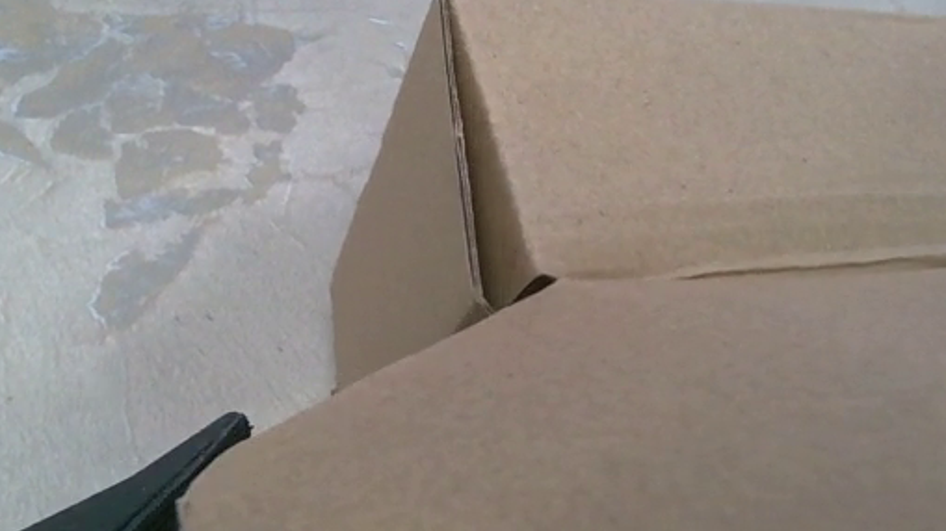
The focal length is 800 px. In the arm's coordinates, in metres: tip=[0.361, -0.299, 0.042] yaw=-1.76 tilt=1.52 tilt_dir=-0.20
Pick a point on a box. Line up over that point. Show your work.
Box: at (785, 485)
Where the gripper would land: (398, 418)
Offset right in the picture: about 0.016 m
Offset up in the picture: about -0.048 m
Picture right, in the arm's axes = (cos(yaw), sin(yaw)) = (cos(-1.76), sin(-1.76)) = (-0.188, -0.982)
Picture up, in the arm's axes = (-sin(yaw), cos(yaw)) = (0.982, -0.188)
Move = offset right * picture right + offset up * picture up = 0.016 * (-0.188, -0.982) + (-0.048) * (0.982, -0.188) = (-0.050, -0.007) m
New position = tip + move = (0.361, -0.299) + (-0.050, -0.007) = (0.311, -0.306) m
Distance to move = sqrt((-0.050)^2 + (-0.007)^2) = 0.050 m
Lined up before moving (within 0.02 m)? 0.050 >= 0.02, so no
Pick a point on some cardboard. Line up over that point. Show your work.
Cardboard: at (632, 134)
Where the gripper would land: (398, 418)
Offset right in the picture: about 0.019 m
Offset up in the picture: about 0.011 m
Picture right, in the arm's axes = (cos(yaw), sin(yaw)) = (cos(-1.76), sin(-1.76)) = (-0.188, -0.982)
Picture up, in the arm's axes = (-sin(yaw), cos(yaw)) = (0.982, -0.188)
Move = offset right * picture right + offset up * picture up = 0.019 * (-0.188, -0.982) + 0.011 * (0.982, -0.188) = (0.007, -0.021) m
New position = tip + move = (0.361, -0.299) + (0.007, -0.021) = (0.368, -0.320) m
Distance to move = sqrt(0.007^2 + (-0.021)^2) = 0.022 m
Lined up before moving (within 0.02 m)? 0.022 >= 0.02, so no
